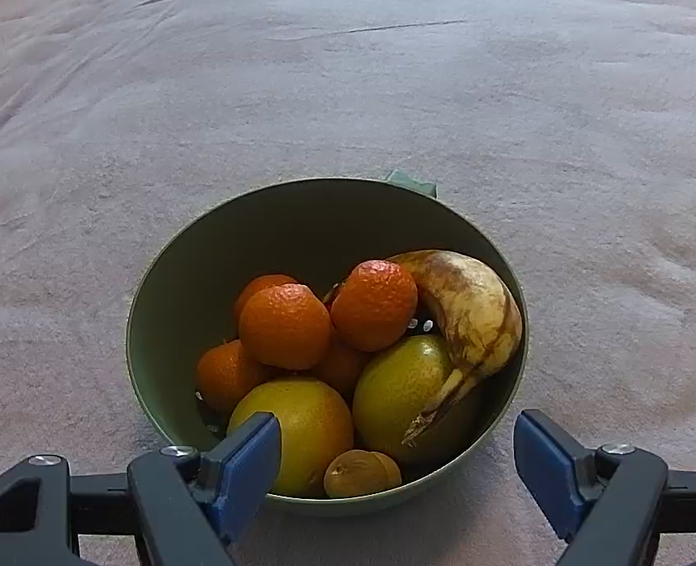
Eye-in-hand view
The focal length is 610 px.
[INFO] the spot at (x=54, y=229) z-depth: 452 millimeters
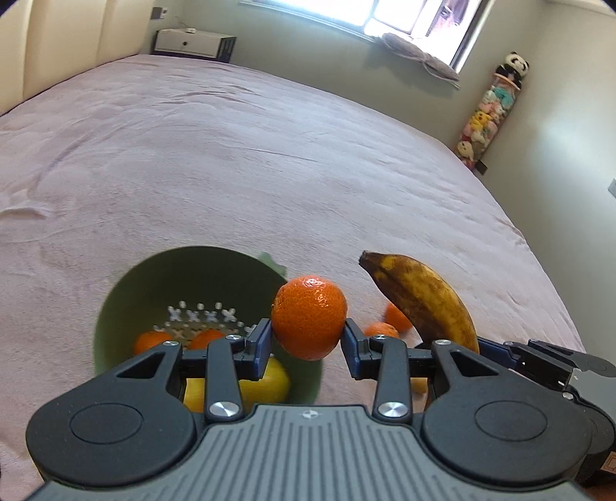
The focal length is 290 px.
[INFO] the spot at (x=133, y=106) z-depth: 597 millimeters
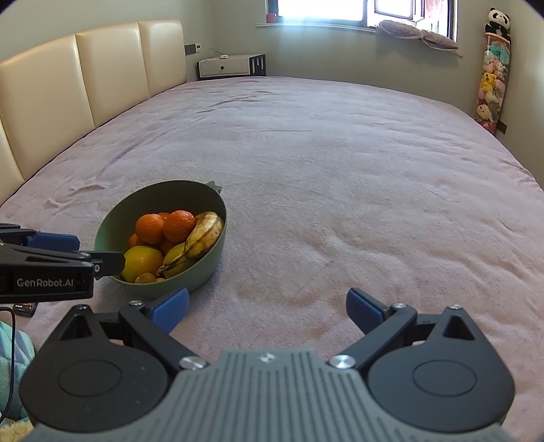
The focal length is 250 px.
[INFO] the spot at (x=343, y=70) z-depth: 1800 millimeters
